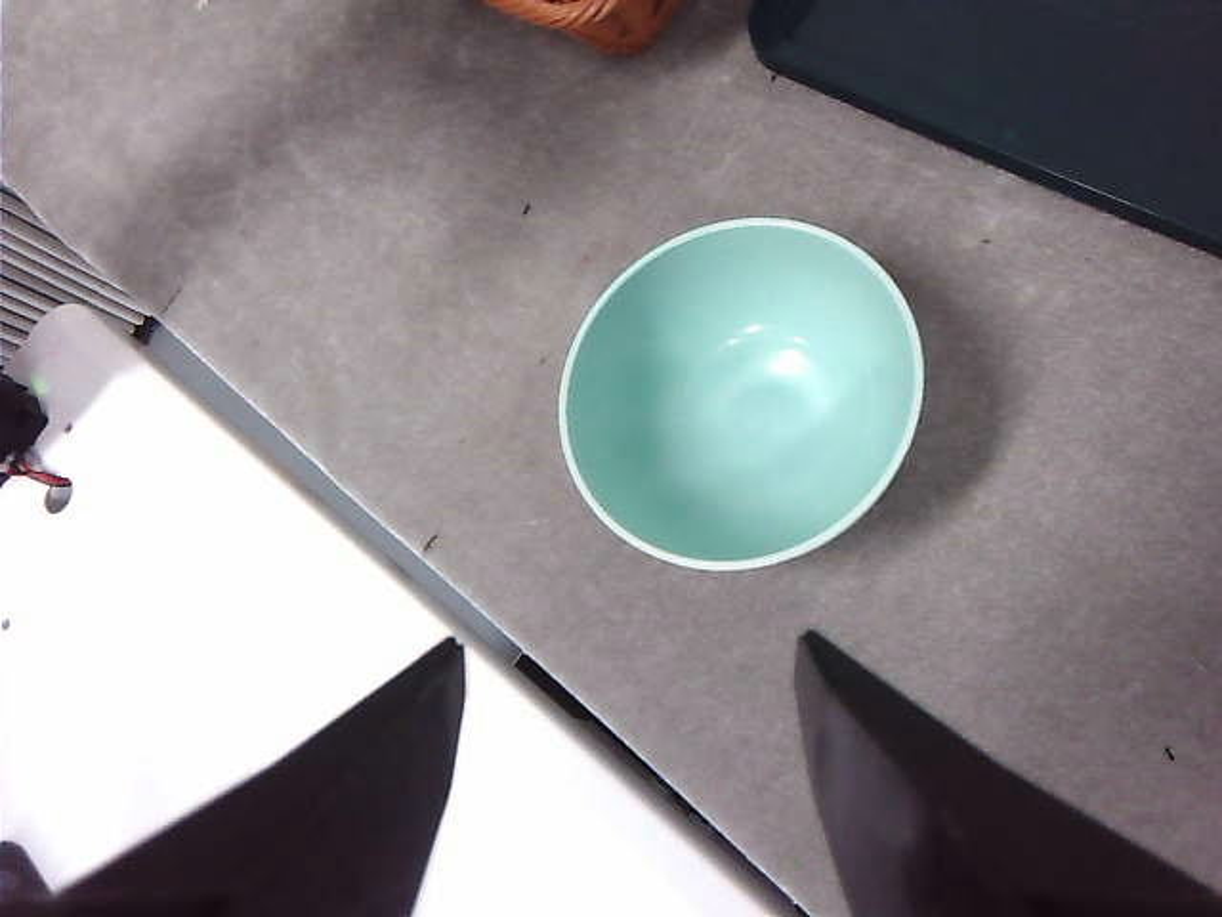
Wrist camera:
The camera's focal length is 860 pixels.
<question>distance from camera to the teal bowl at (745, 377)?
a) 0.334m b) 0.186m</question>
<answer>a</answer>
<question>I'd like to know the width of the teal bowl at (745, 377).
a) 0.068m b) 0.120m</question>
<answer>b</answer>
